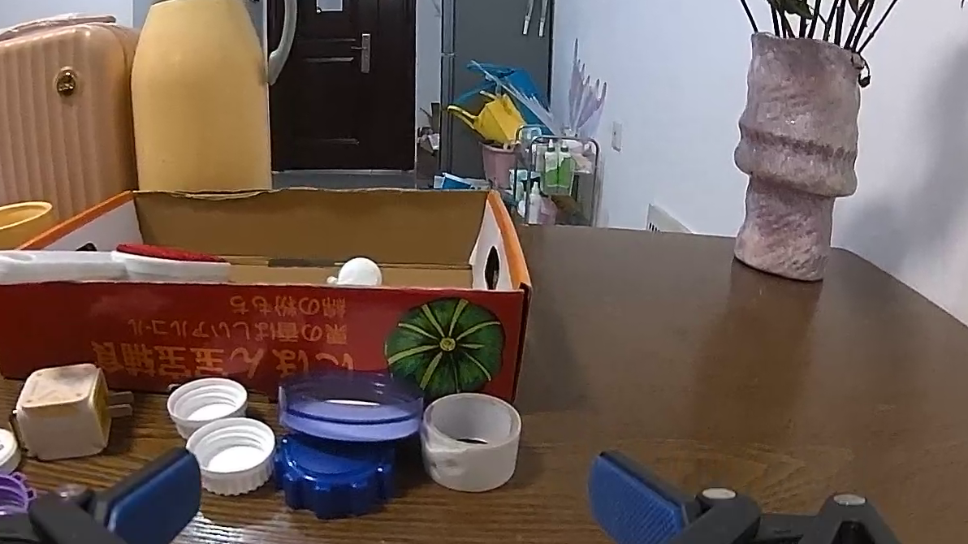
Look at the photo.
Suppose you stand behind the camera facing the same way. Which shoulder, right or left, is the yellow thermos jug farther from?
right
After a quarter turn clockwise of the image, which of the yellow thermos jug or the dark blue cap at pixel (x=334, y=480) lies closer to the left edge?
the dark blue cap
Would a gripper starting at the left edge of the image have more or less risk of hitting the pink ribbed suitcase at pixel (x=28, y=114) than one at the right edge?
more
